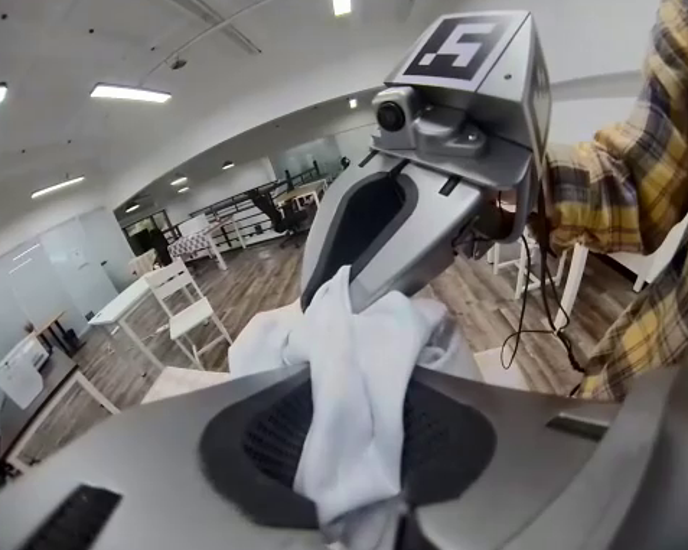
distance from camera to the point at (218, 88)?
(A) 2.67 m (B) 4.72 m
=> (A)
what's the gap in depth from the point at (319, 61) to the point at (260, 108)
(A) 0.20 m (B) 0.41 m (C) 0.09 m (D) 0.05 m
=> (B)
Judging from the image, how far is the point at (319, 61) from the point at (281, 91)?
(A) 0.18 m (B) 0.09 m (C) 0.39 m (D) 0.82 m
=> (D)
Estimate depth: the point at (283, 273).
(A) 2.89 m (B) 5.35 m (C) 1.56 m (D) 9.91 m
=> (A)
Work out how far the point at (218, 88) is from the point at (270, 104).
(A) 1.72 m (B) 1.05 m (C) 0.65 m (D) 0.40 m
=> (B)
